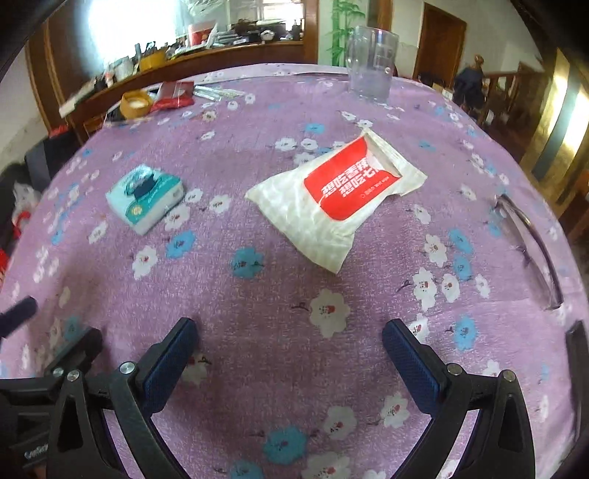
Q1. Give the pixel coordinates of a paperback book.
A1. I'd need a view that shows the paperback book, and this one doesn't.

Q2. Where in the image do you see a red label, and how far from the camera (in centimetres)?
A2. 339,195, 13.9 cm

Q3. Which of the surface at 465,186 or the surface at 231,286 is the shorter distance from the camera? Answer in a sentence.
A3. Measured from the camera, the closer of the surface at 465,186 and the surface at 231,286 is the surface at 231,286.

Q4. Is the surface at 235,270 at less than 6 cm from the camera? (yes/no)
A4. No

